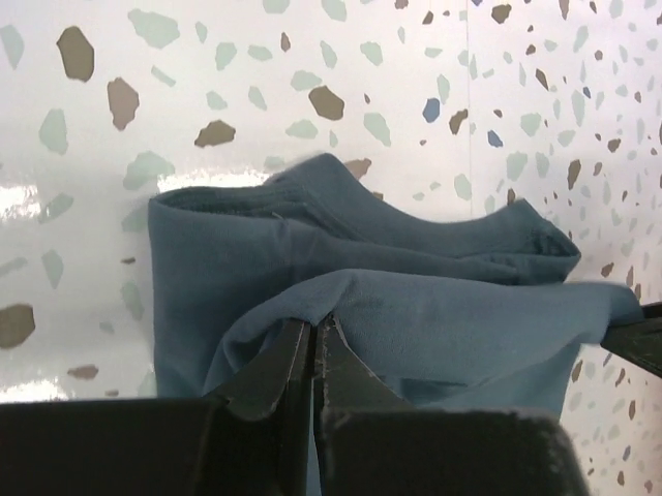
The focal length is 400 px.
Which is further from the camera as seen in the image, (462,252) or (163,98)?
(462,252)

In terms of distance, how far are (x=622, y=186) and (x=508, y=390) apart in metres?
0.22

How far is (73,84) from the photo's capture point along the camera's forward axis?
16.1cm

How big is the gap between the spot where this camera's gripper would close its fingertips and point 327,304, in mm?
12

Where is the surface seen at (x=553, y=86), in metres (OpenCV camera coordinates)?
(0.159, -0.121, 0.293)

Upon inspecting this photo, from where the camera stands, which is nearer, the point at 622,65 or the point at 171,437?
the point at 171,437

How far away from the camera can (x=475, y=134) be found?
0.26 m

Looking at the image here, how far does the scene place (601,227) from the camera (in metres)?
0.34

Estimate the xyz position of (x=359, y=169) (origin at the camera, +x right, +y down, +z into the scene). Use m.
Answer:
(0.012, -0.045, 0.225)

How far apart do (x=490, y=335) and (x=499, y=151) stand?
14.6 centimetres

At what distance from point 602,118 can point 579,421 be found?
0.857 feet

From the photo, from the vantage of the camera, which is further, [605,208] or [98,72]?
[605,208]

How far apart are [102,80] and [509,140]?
0.798 feet

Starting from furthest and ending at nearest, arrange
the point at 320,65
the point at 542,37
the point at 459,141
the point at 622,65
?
the point at 622,65 → the point at 542,37 → the point at 459,141 → the point at 320,65

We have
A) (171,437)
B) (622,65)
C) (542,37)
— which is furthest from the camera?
(622,65)

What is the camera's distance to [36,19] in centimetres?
15.4

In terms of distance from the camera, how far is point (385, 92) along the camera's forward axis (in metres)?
0.23

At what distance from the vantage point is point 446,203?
25.7cm

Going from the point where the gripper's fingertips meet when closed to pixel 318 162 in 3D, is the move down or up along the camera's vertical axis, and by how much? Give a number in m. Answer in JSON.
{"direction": "up", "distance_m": 0.071}

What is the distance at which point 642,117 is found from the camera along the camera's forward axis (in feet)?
1.15

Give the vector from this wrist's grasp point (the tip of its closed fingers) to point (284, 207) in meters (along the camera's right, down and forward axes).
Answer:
(-0.018, -0.046, 0.050)

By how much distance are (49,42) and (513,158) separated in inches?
10.54

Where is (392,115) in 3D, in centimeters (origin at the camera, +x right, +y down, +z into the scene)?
(3.2, -7.8, 23.2)

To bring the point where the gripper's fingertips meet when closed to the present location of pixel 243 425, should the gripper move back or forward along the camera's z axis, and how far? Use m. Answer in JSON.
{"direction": "back", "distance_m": 0.106}

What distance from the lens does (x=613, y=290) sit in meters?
0.23

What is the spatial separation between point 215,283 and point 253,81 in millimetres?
99

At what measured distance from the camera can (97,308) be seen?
0.569 feet
